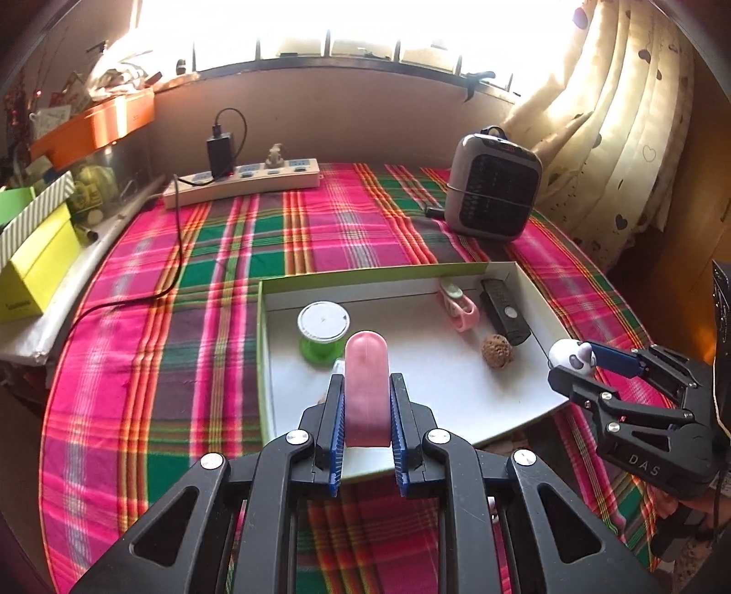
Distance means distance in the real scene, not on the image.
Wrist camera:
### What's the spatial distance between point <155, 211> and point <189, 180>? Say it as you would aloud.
eight centimetres

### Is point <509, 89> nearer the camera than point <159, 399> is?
no

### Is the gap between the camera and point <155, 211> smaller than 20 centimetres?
no

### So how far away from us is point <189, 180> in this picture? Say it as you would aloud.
thirty-six centimetres

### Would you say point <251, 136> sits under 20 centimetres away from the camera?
no

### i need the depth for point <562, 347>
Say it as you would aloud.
sixteen centimetres

